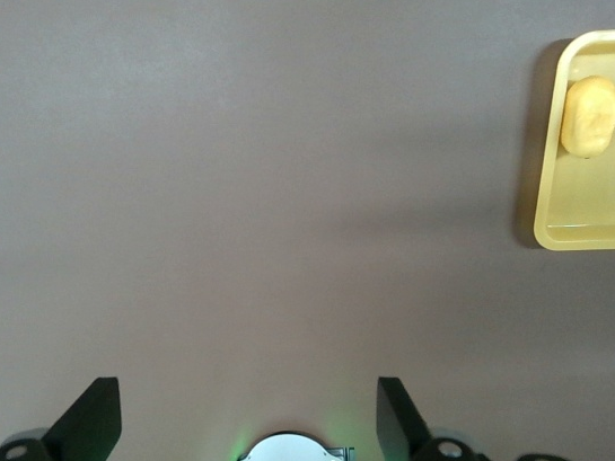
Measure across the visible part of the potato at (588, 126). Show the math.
Actual size ≈ 9.3 cm
Opposite edges: (583, 158), (597, 76)
Size in pixels = √((597 - 583)² + (158 - 76)²) = 83 px
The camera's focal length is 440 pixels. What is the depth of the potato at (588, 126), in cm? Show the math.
Distance from the camera = focal length × actual size / size in pixels = 440 × 9.3 / 83 = 49.3 cm
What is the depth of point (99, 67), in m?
0.546
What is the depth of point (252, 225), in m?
0.601
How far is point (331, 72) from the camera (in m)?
0.534
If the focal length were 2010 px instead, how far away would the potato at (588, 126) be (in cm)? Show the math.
Distance from the camera = focal length × actual size / size in pixels = 2010 × 9.3 / 83 = 225.2 cm
